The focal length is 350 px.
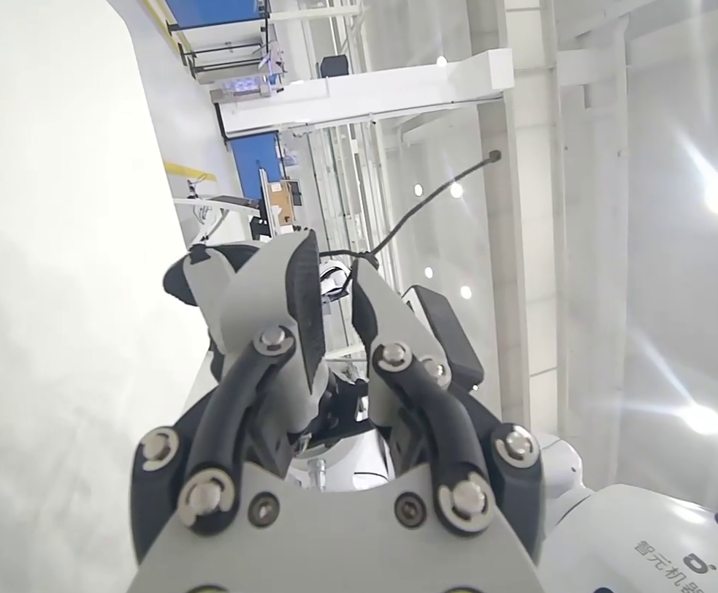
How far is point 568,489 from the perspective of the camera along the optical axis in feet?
1.72

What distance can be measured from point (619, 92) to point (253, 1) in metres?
3.80

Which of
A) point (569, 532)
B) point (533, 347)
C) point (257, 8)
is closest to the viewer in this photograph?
point (569, 532)

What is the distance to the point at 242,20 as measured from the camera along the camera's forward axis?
3.52 metres

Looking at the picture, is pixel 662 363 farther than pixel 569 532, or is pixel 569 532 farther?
pixel 662 363

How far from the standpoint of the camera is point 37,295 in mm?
239

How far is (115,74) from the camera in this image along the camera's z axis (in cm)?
43.6

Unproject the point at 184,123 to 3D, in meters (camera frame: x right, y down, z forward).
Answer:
(-1.846, -1.820, 3.393)

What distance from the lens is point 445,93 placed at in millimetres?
4092

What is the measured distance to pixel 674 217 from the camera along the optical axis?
313.2cm

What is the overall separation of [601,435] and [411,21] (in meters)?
6.01

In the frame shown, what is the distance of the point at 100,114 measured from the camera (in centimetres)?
37.7

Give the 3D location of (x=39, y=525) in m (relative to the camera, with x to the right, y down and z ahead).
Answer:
(-0.201, 0.145, 0.205)

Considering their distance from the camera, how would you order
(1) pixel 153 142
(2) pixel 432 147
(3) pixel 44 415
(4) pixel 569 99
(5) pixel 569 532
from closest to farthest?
(3) pixel 44 415
(5) pixel 569 532
(1) pixel 153 142
(4) pixel 569 99
(2) pixel 432 147

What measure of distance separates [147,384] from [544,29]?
195.53 inches

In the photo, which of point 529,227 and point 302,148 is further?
point 302,148

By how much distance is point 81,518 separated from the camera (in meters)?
0.24

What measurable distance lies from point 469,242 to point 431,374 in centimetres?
559.5

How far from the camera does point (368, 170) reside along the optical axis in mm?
5890

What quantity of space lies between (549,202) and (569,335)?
68.10 inches

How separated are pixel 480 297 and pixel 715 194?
9.859ft

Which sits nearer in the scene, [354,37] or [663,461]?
[663,461]

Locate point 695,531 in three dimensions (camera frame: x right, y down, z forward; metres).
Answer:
(0.310, 0.218, 0.318)
